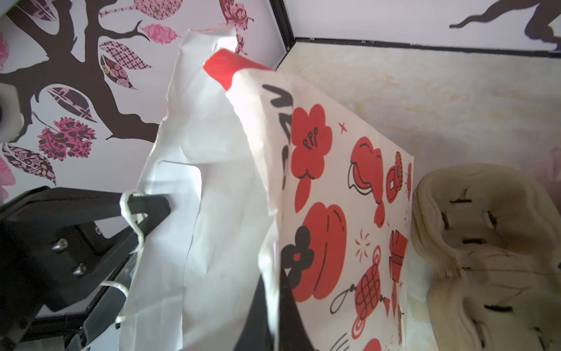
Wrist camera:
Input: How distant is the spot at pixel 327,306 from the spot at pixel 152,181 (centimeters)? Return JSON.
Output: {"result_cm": 14.9}
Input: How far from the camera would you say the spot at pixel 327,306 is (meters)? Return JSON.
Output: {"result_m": 0.112}
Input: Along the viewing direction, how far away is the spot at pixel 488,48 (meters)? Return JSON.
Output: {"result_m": 0.433}
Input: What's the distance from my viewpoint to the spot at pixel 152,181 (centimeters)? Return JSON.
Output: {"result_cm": 15.6}
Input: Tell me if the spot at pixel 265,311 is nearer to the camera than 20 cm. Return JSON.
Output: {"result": true}
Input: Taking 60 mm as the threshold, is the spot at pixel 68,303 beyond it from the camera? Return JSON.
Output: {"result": true}
